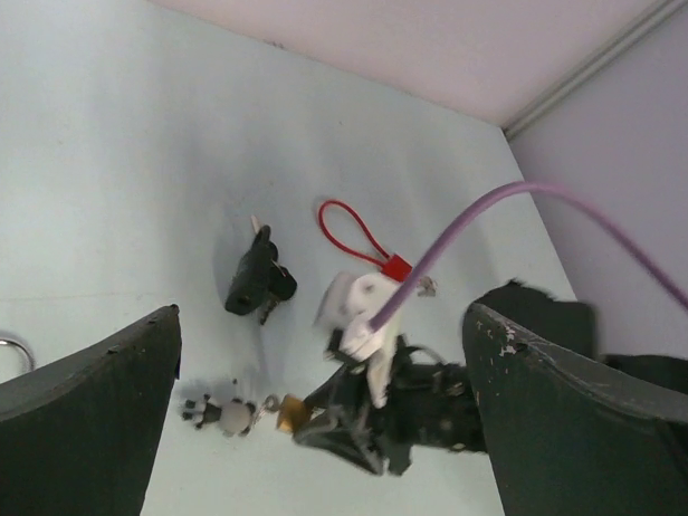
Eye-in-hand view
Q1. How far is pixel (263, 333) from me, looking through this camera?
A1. 461 millimeters from the camera.

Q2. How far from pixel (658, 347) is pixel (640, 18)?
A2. The distance is about 556 millimeters.

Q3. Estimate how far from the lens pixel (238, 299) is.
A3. I'd estimate 433 millimeters.

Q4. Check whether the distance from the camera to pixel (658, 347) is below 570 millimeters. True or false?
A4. False

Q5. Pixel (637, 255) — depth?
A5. Approximately 803 millimeters.

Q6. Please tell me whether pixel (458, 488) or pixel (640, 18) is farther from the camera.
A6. pixel (640, 18)

